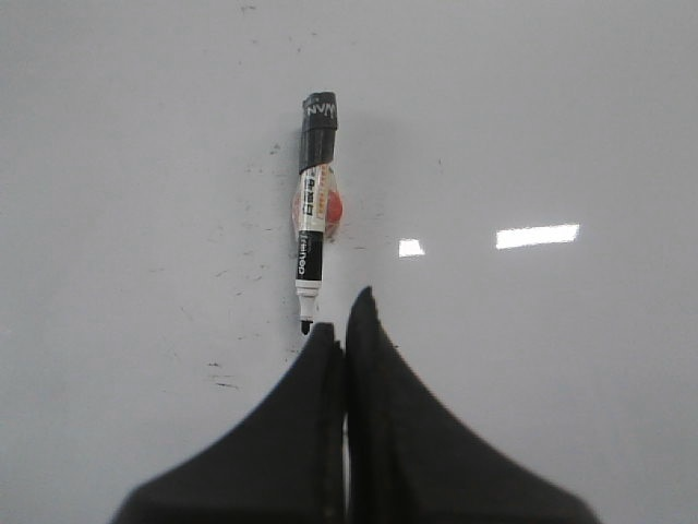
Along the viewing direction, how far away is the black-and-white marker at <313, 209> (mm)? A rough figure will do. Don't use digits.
Three hundred four millimetres
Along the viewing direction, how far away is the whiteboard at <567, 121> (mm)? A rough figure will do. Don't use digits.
Three hundred twenty-nine millimetres
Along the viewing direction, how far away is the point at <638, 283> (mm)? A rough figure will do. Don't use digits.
Three hundred eighteen millimetres
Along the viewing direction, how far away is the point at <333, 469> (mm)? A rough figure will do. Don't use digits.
Seventy millimetres
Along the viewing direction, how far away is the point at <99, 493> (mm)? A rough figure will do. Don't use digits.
Three hundred twenty millimetres
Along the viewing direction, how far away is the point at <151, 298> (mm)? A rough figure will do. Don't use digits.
Three hundred twenty-nine millimetres
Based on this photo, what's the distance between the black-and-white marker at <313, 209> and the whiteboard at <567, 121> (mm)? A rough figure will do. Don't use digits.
One hundred sixty-five millimetres
